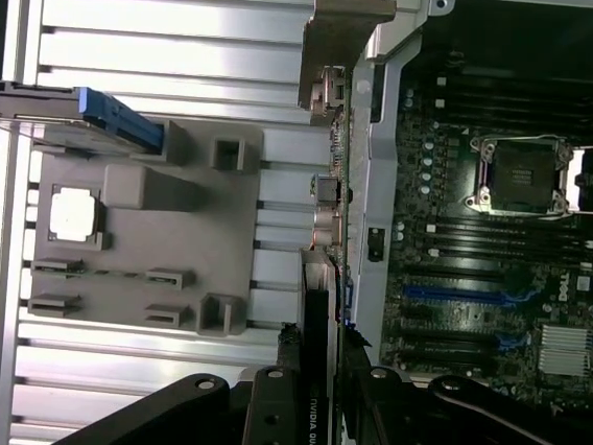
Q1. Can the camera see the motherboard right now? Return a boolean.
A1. True

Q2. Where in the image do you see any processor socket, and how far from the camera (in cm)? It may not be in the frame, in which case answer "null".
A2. column 521, row 176, 38.0 centimeters

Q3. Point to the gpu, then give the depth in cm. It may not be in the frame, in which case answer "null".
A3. column 321, row 305, 13.6 centimeters

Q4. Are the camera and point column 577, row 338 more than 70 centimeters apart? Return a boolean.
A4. False

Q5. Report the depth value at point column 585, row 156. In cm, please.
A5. 37.4 centimeters.

